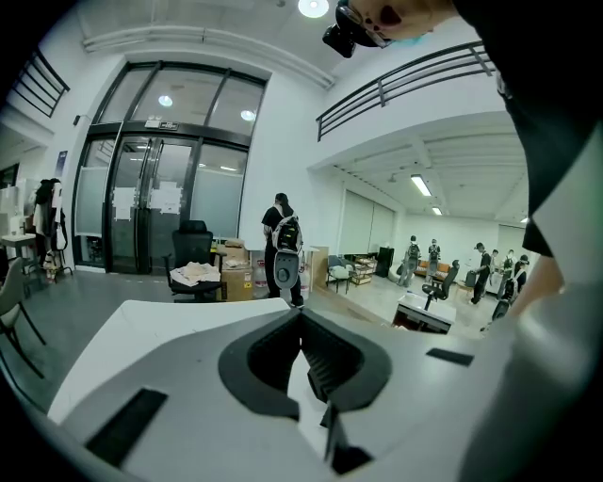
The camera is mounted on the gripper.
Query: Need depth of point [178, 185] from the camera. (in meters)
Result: Around 1.91 meters
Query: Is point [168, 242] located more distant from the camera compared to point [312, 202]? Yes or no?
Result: No
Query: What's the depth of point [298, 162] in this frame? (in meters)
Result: Around 2.71 meters
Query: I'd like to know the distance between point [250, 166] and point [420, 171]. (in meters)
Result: Around 3.36 meters
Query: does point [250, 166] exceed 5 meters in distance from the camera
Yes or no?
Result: No
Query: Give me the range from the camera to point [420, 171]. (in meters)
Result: Around 2.25 meters
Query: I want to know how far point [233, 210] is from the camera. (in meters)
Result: Around 2.51 meters
